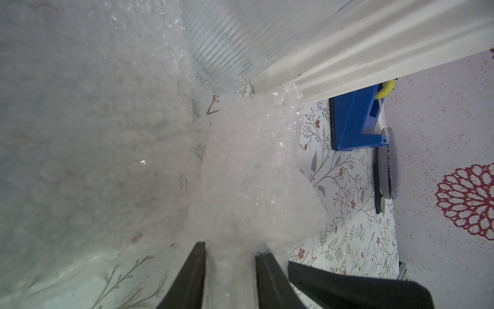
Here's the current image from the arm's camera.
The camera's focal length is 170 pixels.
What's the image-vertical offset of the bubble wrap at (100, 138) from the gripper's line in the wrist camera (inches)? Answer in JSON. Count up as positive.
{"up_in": 1.8}
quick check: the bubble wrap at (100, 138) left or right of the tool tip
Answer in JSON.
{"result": "left"}
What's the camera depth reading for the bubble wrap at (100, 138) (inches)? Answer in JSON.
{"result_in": 4.2}
